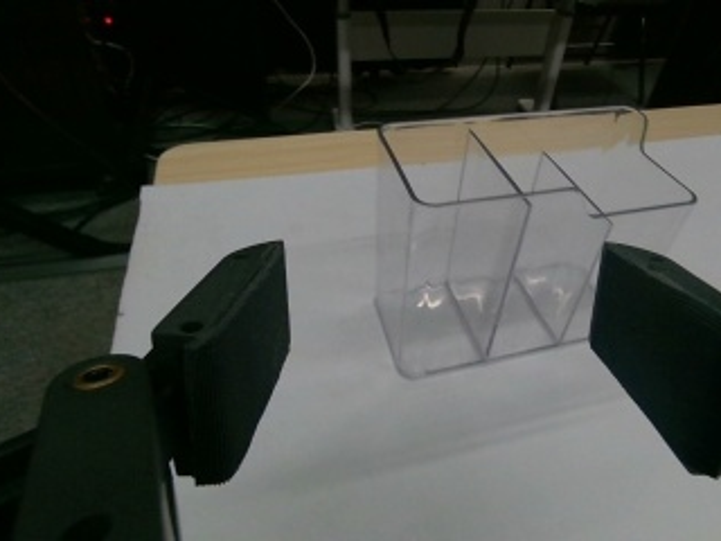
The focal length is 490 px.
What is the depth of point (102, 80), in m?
1.17
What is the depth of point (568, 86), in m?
2.13
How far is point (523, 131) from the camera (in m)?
0.23
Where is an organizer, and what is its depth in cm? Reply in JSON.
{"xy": [481, 210], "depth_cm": 18.1}
